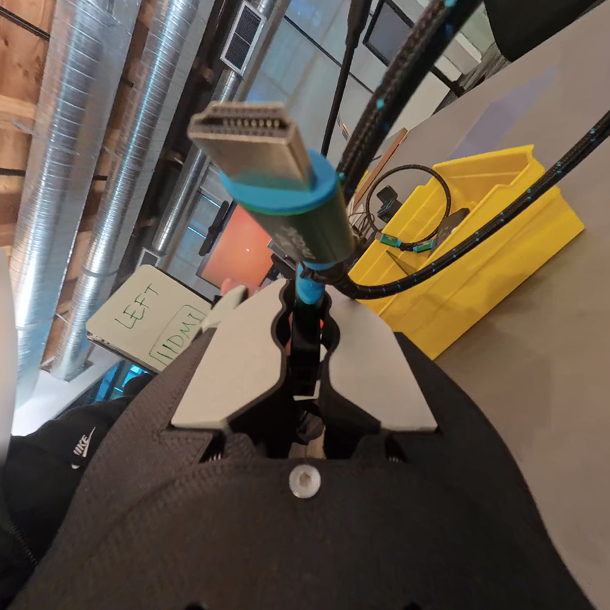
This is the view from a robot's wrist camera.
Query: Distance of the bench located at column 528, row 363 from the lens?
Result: 221 mm.
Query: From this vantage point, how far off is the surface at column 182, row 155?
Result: 3798 mm.
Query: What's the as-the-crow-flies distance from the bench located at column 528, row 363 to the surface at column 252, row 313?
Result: 249 mm.
